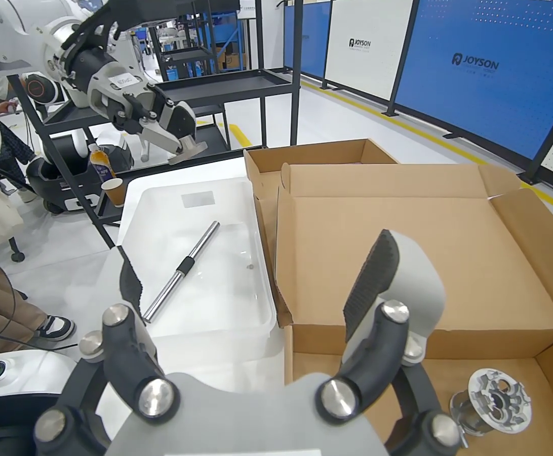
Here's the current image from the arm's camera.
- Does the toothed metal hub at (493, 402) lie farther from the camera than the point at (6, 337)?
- Nope.
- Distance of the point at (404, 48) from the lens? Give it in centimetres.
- 187.8 centimetres.
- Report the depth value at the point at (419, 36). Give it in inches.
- 68.9 inches.
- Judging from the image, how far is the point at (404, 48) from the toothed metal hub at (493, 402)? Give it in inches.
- 95.9 inches.
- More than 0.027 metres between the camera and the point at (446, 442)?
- Yep.
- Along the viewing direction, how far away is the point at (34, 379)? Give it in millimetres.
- 475 millimetres.
